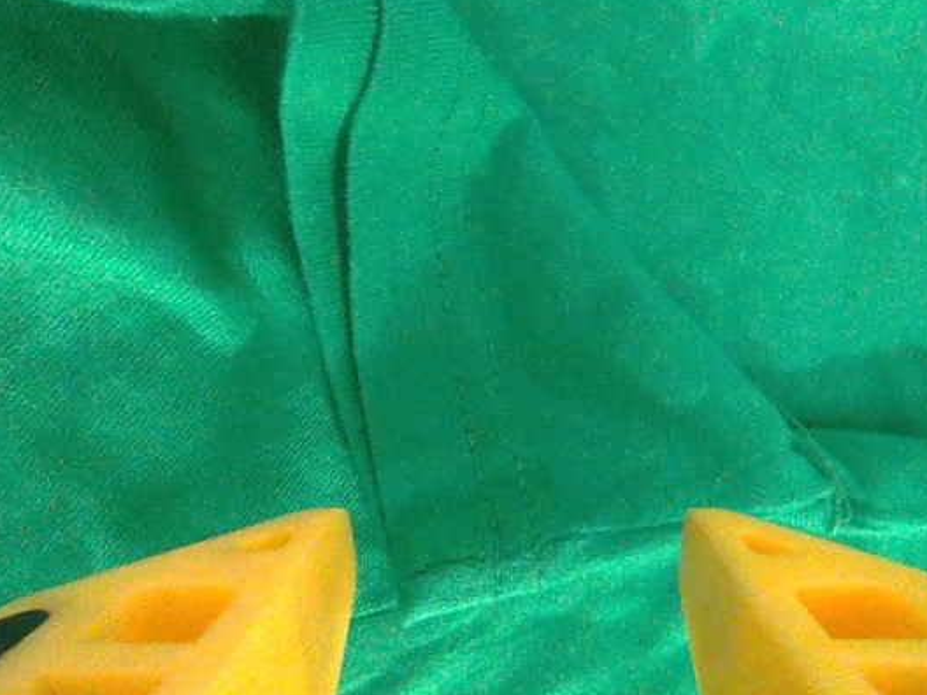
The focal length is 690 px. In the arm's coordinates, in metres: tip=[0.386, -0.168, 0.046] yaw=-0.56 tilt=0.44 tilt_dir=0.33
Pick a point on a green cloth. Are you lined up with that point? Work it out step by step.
Green cloth: at (511, 213)
Going straight down, the gripper lands at: (482, 493)
Gap right in the image ≈ 0.006 m
Gap up in the image ≈ 0.045 m
Image right, in the arm's axes = (cos(yaw), sin(yaw)) = (cos(-0.56), sin(-0.56)) = (0.847, -0.531)
Image up, in the arm's axes = (-sin(yaw), cos(yaw)) = (0.531, 0.847)
Move = gap right × image right + gap up × image up = 0.006 × (0.847, -0.531) + 0.045 × (0.531, 0.847) = (0.029, 0.035) m
New position = tip + move = (0.386, -0.168) + (0.029, 0.035) = (0.415, -0.133) m
Length of the move = √(0.029² + 0.035²) = 0.045 m
Lined up (within 0.02 m)? 0.045 ≥ 0.02, so no
